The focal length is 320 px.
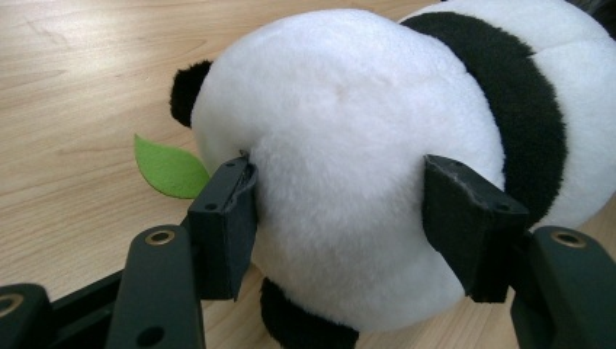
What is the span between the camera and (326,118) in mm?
104

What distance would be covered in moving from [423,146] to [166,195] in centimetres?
13.3

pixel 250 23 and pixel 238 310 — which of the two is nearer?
pixel 238 310

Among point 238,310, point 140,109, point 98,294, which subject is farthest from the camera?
point 140,109

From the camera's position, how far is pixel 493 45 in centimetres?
11.8

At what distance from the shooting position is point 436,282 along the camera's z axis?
0.326ft

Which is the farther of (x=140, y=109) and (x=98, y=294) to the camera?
(x=140, y=109)

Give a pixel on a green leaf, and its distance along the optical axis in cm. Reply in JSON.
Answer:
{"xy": [169, 169], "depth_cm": 17.4}

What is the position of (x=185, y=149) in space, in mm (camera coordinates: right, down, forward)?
(-73, -15, 186)

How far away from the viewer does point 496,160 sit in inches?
3.91

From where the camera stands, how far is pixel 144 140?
18.1 cm

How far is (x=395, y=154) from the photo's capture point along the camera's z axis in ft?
0.299

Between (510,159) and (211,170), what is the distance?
10.8cm

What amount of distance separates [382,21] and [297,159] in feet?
0.191

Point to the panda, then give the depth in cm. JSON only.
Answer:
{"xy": [349, 167], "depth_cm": 9.7}

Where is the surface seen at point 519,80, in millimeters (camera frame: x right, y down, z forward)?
(77, -34, 114)

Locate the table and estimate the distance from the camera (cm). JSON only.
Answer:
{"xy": [71, 87], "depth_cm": 18.5}

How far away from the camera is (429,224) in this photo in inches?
3.52

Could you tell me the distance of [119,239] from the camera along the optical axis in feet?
0.484

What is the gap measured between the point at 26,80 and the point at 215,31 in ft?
0.436
